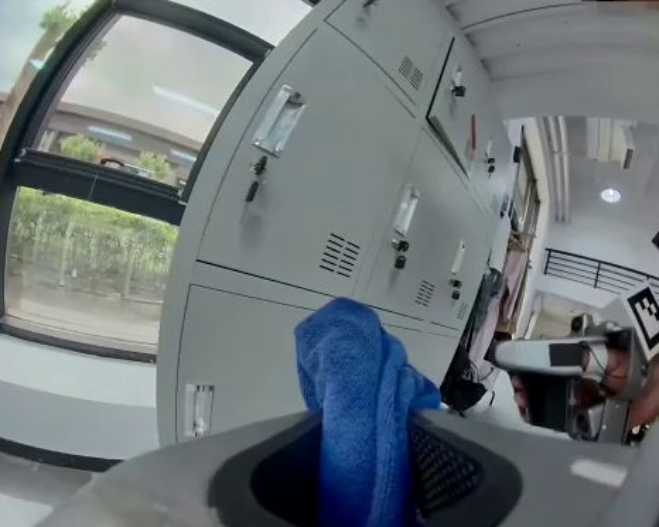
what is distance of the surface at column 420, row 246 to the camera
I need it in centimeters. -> 46.9
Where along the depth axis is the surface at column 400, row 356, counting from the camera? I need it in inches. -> 3.9
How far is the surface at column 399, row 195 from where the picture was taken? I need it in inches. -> 16.1
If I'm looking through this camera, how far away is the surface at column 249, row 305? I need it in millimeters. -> 298
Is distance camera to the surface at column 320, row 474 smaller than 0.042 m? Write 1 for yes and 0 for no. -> 0
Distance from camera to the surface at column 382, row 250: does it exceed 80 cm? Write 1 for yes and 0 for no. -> 0
